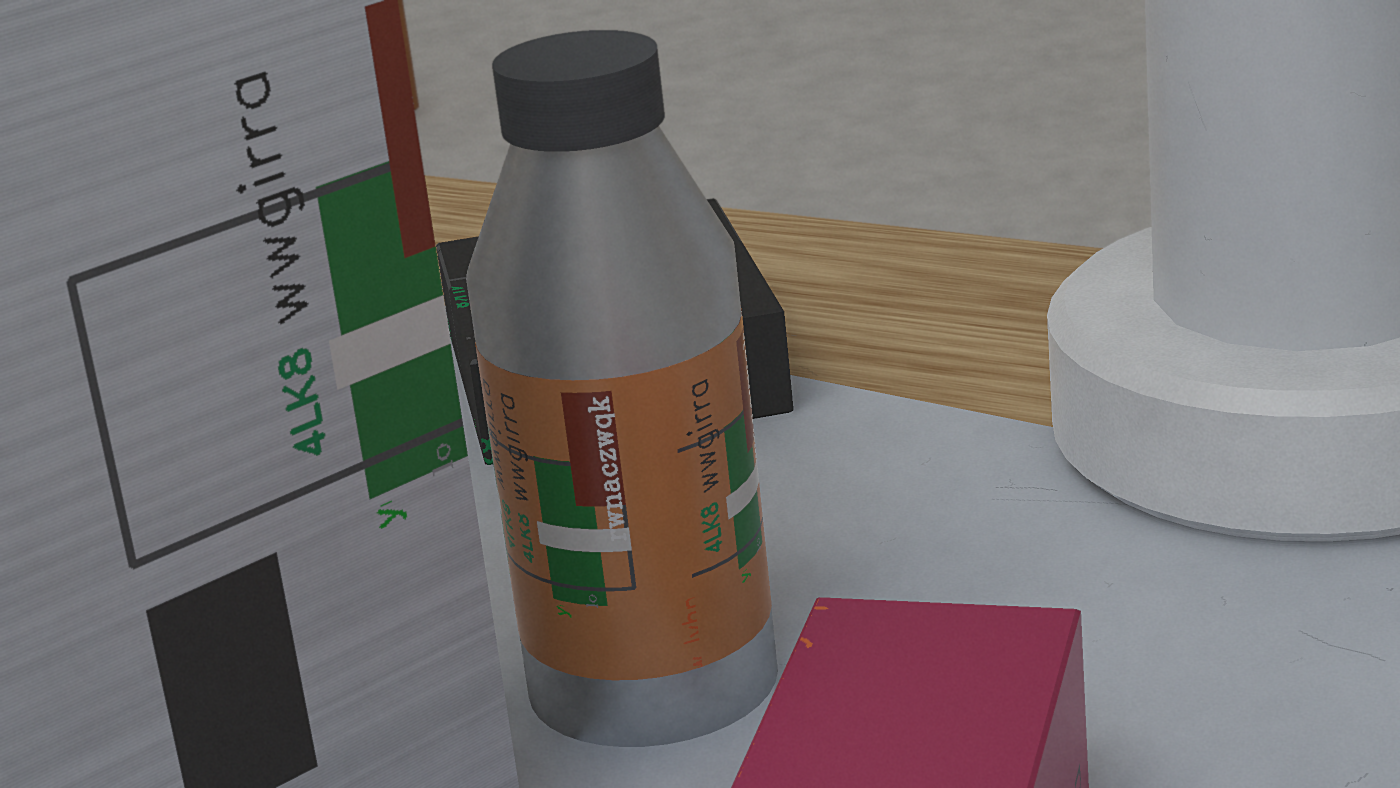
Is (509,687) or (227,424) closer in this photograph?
(227,424)

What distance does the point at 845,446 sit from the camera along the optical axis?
0.600 meters

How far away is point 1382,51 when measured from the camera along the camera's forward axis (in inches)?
20.20

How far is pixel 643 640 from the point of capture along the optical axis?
0.480 meters

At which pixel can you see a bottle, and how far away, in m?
[618,406], 0.460 m

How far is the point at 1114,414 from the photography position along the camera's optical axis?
547 mm

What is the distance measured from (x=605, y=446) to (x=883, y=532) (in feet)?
0.374

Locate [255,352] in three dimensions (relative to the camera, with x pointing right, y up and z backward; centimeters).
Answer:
(-6.8, 0.6, -39.2)

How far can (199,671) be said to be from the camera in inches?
15.76

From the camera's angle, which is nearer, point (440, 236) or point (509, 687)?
point (509, 687)

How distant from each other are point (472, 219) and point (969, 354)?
7.56 inches

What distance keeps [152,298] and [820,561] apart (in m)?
0.209

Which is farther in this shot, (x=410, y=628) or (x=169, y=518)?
(x=410, y=628)

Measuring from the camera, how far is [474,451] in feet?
2.029

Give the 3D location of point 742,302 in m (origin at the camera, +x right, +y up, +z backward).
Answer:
(0.010, 0.022, -0.614)

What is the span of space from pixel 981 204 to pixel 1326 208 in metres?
2.868

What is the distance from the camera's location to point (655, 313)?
45.5cm

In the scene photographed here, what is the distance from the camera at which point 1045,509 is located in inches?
22.11
